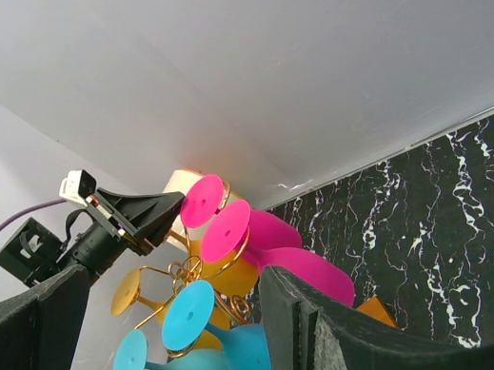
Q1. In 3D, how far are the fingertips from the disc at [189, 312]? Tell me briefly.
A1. 23.2cm away.

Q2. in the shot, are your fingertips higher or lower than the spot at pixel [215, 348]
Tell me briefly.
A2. In the shot, the fingertips appear higher than the spot at pixel [215, 348].

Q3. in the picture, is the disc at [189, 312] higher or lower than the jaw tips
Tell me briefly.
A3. The disc at [189, 312] is lower in the picture.

